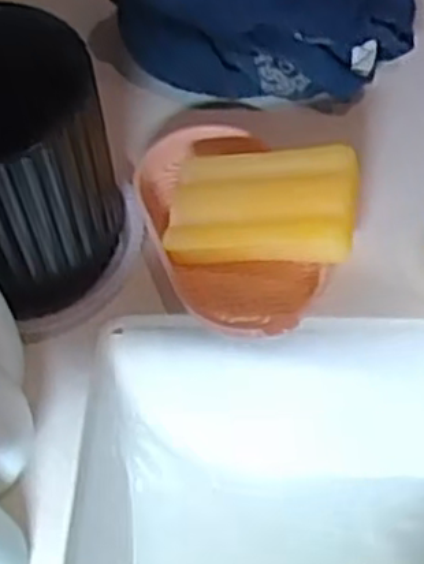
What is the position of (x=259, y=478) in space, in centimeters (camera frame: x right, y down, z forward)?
(2.9, 12.2, 55.6)

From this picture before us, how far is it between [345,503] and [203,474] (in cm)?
8.9

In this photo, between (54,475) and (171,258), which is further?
(171,258)

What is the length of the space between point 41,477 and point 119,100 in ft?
0.916

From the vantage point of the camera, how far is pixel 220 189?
525 mm

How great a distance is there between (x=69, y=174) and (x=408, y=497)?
284mm

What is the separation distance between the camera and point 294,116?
60.4cm

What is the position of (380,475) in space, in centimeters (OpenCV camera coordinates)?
(10.4, 11.9, 55.4)

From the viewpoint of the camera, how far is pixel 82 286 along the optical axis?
20.32 inches

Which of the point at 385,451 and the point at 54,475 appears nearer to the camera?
the point at 54,475

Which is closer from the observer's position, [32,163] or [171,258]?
[32,163]

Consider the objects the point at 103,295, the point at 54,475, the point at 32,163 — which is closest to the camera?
the point at 32,163

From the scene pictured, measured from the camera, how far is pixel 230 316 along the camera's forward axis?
510mm

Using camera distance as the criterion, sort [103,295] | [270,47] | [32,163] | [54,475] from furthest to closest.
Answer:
1. [270,47]
2. [103,295]
3. [54,475]
4. [32,163]

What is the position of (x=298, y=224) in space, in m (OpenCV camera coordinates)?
(0.047, -0.031, 0.493)

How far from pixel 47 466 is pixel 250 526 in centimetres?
14.6

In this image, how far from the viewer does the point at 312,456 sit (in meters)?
0.557

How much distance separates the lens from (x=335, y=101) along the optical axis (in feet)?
1.912

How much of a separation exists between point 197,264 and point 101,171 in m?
0.078

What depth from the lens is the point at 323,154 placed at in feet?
1.675

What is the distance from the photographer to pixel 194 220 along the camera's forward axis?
518 millimetres

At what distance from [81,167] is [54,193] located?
0.019 m

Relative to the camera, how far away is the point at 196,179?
0.532m
